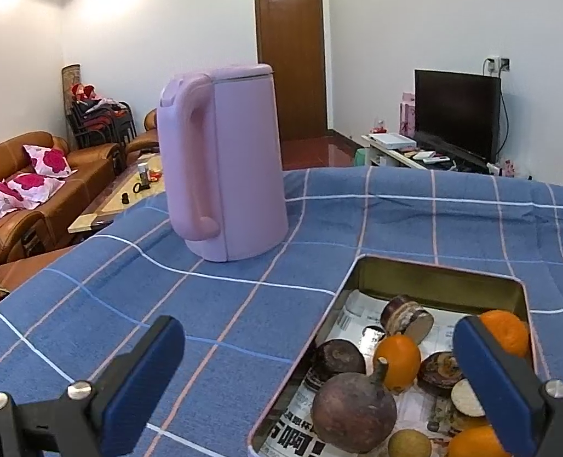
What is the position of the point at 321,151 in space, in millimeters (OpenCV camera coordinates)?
(460, -899, 3808)

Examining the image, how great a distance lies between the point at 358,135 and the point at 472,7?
214.5 cm

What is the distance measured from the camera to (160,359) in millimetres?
86

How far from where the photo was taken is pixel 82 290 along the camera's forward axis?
1.013 ft

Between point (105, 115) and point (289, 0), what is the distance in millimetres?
2656

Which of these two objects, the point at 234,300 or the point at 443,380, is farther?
the point at 234,300

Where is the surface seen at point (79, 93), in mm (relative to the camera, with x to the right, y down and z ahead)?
(-2418, -1553, 3192)

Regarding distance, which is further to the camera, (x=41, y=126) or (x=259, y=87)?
(x=41, y=126)

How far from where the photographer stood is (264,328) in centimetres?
27.8

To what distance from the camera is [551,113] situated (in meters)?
1.065

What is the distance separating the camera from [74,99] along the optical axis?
318.8 cm

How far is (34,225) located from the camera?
161.8 centimetres

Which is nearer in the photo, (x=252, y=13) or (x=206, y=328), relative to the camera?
(x=206, y=328)

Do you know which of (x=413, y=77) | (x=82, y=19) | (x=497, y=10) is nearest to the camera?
(x=497, y=10)

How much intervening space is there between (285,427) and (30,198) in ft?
7.728

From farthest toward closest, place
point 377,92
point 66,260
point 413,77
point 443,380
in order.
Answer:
point 377,92, point 413,77, point 66,260, point 443,380

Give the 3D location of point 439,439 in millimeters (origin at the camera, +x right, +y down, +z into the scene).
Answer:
(96, 135, 164)

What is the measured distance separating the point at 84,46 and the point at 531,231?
4761 millimetres

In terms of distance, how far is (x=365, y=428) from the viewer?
151 millimetres

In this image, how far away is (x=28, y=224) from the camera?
155.7 cm

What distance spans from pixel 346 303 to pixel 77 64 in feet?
15.315

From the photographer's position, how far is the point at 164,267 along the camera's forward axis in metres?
0.377

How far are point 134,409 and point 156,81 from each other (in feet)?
14.332
